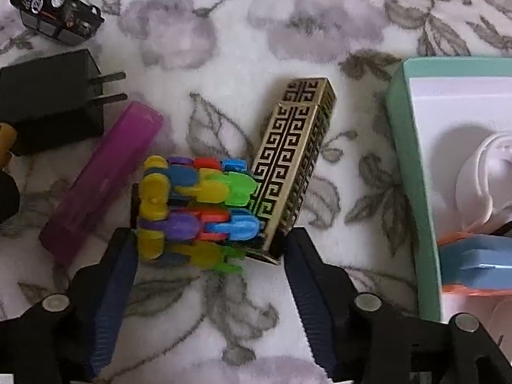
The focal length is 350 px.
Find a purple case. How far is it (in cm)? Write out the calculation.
Location: (124, 146)
Edge pixels: (82, 170), (119, 195)
Apparent size = √((119 - 82)² + (195 - 170)²) = 45 px
Actual size ≈ 2.0 cm
Depth = focal length · actual size / apparent size = 350 · 2.0 / 45 = 15.6 cm
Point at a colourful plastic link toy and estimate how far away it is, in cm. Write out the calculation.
Location: (194, 218)
Edge pixels: (137, 210), (256, 217)
Apparent size = √((256 - 137)² + (217 - 210)²) = 119 px
Actual size ≈ 4.0 cm
Depth = focal length · actual size / apparent size = 350 · 4.0 / 119 = 11.8 cm
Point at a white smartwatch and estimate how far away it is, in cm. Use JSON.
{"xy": [481, 216], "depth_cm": 10.8}
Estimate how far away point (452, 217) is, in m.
0.129
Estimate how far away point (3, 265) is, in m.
0.146
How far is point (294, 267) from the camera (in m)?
0.103
